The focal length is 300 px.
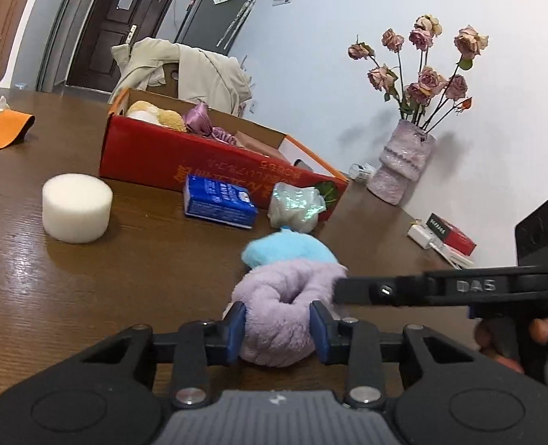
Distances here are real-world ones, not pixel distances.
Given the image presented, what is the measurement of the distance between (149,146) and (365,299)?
25.2 cm

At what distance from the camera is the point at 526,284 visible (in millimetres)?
117

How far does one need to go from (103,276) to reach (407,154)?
2.588 ft

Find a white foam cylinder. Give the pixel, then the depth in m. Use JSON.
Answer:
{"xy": [76, 206], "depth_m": 0.179}

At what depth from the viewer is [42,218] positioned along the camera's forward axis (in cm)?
18.9

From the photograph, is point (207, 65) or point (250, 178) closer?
point (250, 178)

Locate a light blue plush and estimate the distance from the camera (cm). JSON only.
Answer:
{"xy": [284, 250], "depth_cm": 25.0}

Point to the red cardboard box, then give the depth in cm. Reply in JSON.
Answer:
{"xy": [216, 160], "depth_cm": 32.3}

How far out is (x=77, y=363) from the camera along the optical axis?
0.200 feet

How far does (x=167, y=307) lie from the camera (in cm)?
18.3

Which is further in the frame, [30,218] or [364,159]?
[364,159]

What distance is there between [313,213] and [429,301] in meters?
0.204

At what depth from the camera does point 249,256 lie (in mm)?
248

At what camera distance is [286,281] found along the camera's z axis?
0.569 feet

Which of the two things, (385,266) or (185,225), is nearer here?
(185,225)

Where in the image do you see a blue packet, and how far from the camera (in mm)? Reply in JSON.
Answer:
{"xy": [218, 202], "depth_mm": 295}

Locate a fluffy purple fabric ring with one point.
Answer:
(280,312)

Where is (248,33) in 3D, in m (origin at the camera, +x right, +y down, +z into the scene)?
(-0.244, -1.747, 2.351)

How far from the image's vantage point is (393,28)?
3.141 ft

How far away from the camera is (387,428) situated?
0.045 m

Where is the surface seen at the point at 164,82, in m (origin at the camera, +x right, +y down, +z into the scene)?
(-0.423, -0.541, 1.008)

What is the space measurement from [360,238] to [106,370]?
0.438 m
